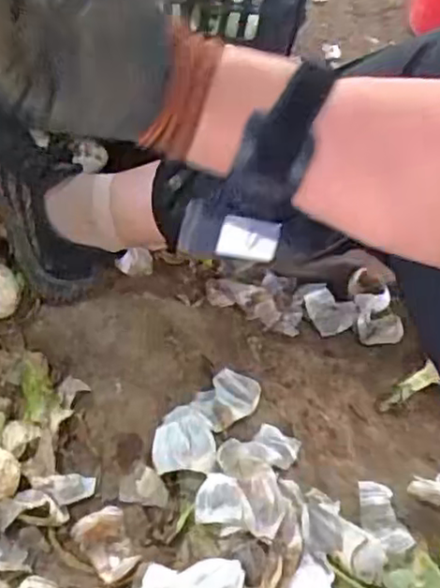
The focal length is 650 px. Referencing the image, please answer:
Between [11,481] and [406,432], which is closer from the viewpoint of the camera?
[11,481]

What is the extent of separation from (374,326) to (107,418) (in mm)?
300

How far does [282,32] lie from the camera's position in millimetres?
623

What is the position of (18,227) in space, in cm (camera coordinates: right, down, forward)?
(-20.2, -6.6, 63.7)

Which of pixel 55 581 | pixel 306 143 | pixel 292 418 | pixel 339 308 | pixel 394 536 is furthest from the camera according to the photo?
pixel 339 308

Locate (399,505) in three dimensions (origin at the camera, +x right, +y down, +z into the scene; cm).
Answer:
(16.0, 19.0, 59.9)

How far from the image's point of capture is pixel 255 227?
13.76 inches

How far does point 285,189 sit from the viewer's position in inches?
13.16

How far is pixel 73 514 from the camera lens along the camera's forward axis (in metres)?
0.542

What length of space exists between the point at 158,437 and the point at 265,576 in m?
0.140

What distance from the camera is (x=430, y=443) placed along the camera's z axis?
645 millimetres

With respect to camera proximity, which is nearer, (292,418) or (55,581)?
(55,581)

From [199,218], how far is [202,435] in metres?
0.290

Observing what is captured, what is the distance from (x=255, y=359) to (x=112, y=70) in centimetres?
40.4

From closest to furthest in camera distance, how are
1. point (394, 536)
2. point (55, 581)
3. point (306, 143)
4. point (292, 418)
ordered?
point (306, 143), point (55, 581), point (394, 536), point (292, 418)

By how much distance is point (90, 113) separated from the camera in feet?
1.059

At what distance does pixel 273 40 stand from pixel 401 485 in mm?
436

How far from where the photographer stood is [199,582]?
0.487 metres

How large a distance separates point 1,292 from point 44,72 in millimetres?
360

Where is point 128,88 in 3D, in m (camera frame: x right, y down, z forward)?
(-0.046, -0.102, 0.321)

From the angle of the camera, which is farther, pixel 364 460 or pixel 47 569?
pixel 364 460

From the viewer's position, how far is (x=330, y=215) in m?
0.336

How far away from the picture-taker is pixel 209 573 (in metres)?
0.491
